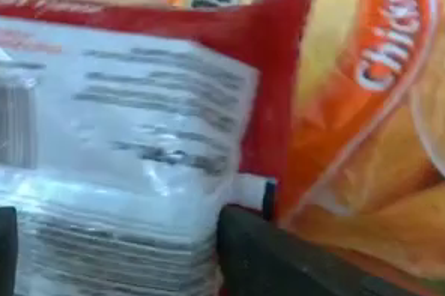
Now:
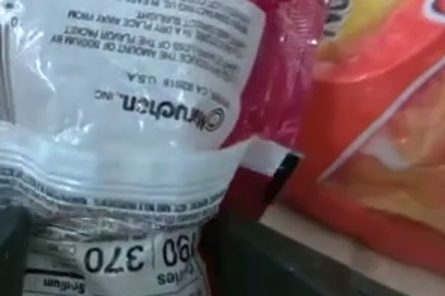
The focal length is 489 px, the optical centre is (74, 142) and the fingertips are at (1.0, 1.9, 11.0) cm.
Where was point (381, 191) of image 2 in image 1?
[335, 234]
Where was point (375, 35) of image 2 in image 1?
[316, 99]
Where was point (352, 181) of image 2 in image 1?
[309, 224]
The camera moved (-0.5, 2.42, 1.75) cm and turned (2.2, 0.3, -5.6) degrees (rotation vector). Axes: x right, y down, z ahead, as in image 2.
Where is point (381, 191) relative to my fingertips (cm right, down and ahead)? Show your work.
Same point in image 1: (335, 234)
Lens distortion: small
With the camera's turn undone = (335, 234) rotated by (-2.2, -0.3, 5.6) degrees = (323, 278)
Parallax in y = 278 - 191 = 87 px
Pixels from centre = 278 - 142 = 136 px
Depth = (focal length × move down - pixels from centre × move ahead) / parallax = (489 × 2.42 - 136 × 1.75) / 87 = (1183.38 - 238) / 87 = 945.38 / 87 = 10.9 cm
Right of the camera = (x - centre x) × depth / focal length = (381 - 74) × 10.9 / 489 = 6.8 cm
Down from the camera = (y - centre y) × depth / focal length = (191 - 142) × 10.9 / 489 = 1.1 cm
Offset = (right, down, depth) - fingertips = (6.8, 1.1, 10.9) - (1.0, 1.9, 11.0) = (5.8, -0.8, -0.1) cm
Between the fingers? no
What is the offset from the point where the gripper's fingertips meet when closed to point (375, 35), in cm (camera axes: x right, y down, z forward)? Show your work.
Same point in image 1: (316, 99)
Lens distortion: small
With the camera's turn undone = (316, 99) rotated by (-2.2, -0.3, 5.6) degrees = (315, 141)
Parallax in y = 141 - 35 = 106 px
Pixels from centre = 141 - 142 = -1 px
Depth = (focal length × move down - pixels from centre × move ahead) / parallax = (489 × 2.42 - (-1) × 1.75) / 106 = (1183.38 - (-1.75)) / 106 = 1185.13 / 106 = 11.2 cm
Right of the camera = (x - centre x) × depth / focal length = (375 - 74) × 11.2 / 489 = 6.9 cm
Down from the camera = (y - centre y) × depth / focal length = (35 - 142) × 11.2 / 489 = -2.5 cm
Offset = (right, down, depth) - fingertips = (6.9, -2.5, 11.2) - (1.0, 1.9, 11.0) = (5.9, -4.4, 0.2) cm
Between the fingers? no
